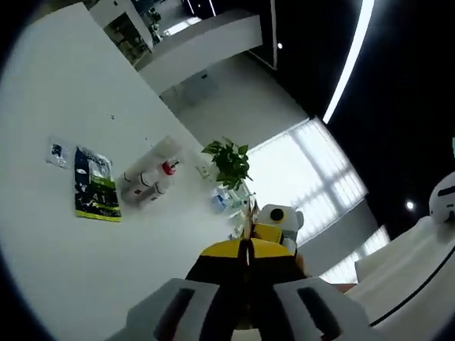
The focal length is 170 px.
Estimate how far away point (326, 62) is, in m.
1.95
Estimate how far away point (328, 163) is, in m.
2.57
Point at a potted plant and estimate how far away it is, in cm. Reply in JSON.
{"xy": [230, 158], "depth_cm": 109.8}
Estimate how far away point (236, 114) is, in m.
2.89
